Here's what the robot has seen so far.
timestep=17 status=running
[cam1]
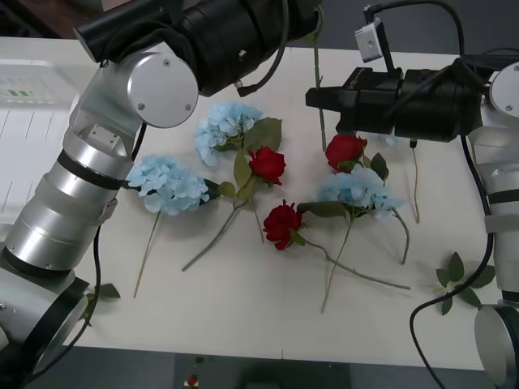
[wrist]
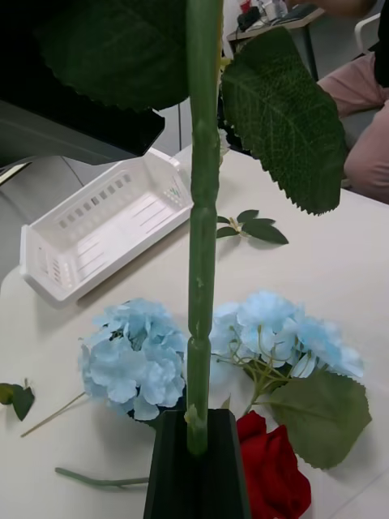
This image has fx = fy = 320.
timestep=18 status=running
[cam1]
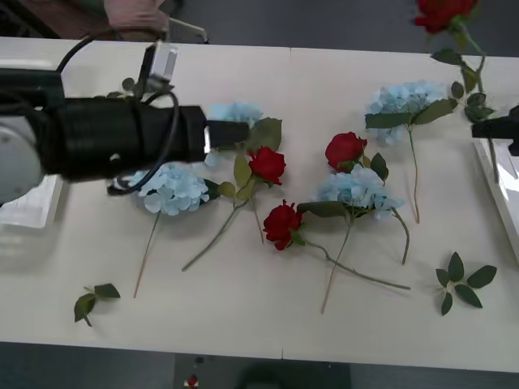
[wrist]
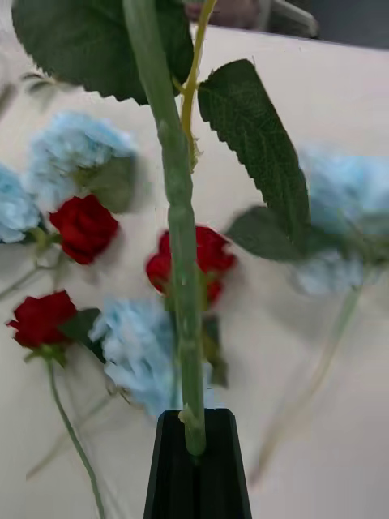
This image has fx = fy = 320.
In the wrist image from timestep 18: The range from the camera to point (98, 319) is 32.1 centimeters.
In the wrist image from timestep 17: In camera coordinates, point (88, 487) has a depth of 36.9 centimeters.
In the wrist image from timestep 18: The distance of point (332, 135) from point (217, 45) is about 24.1 centimeters.
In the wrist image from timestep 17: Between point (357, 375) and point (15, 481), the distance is 45.1 centimeters.
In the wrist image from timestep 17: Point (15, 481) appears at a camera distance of 42.1 centimeters.
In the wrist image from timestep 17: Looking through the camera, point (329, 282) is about 41.6 centimeters away.
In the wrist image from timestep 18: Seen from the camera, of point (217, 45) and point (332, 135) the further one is point (217, 45).
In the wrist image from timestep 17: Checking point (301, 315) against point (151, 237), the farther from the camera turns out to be point (151, 237).
